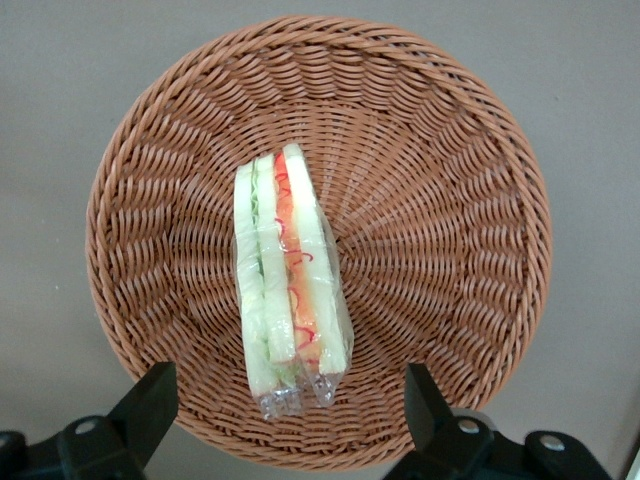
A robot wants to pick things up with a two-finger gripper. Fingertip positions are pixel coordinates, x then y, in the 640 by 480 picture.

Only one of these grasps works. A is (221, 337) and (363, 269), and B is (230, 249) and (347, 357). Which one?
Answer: A

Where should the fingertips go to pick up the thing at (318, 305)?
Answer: [[216, 283], [349, 245]]

